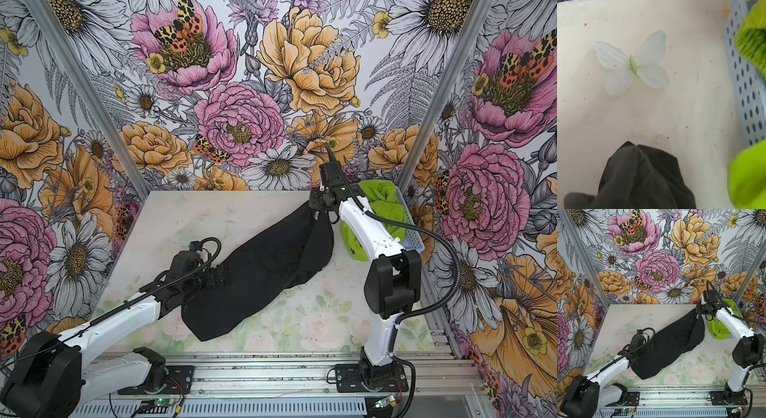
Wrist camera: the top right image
[request] Please report the distance between the lens and the point at 636,94.
[reply] About 321 mm.
[request] i need the depth for the point at 593,51
[reply] About 331 mm.
[request] How far does the light-blue perforated plastic basket at 747,83 lie from the point of view of this shot?
[reply] About 285 mm.
